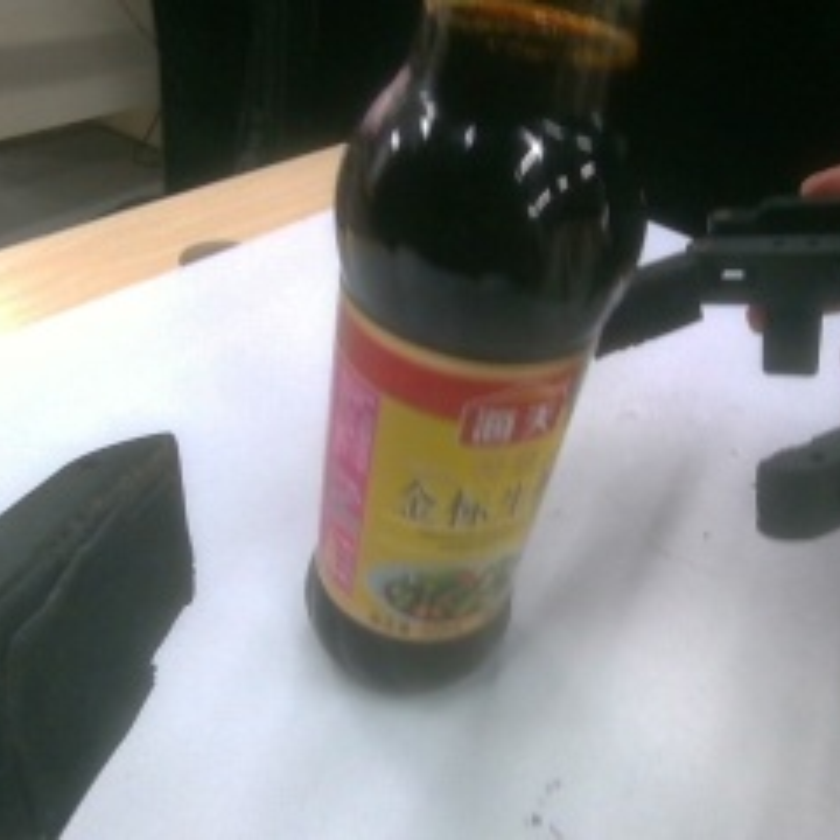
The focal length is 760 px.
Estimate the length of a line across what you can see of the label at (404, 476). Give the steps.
Actual span ≈ 5.5 cm
Edge pixels: (328, 458), (538, 509)
Span in the image = sqrt((538 - 328)^2 + (509 - 458)^2) = 216 px
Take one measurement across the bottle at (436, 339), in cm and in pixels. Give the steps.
Actual span ≈ 5.4 cm
Edge pixels: (337, 332), (588, 350)
Span in the image = sqrt((588 - 337)^2 + (350 - 332)^2) = 252 px
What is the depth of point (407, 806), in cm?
21.1
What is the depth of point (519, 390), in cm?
15.8
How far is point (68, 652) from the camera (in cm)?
6.5
